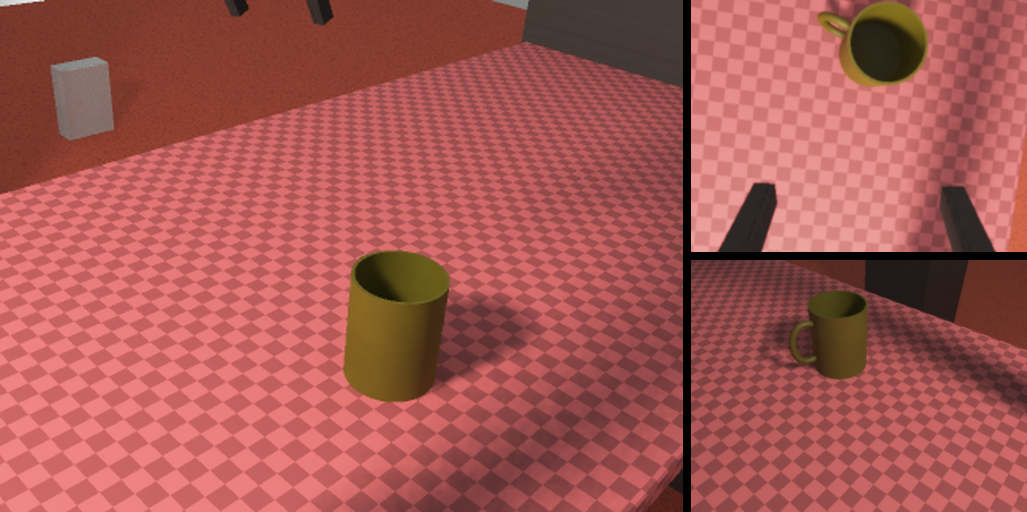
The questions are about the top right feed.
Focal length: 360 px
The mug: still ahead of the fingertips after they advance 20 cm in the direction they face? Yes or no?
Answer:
Yes.
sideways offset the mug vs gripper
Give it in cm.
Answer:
Something like 2.4 cm to the right.
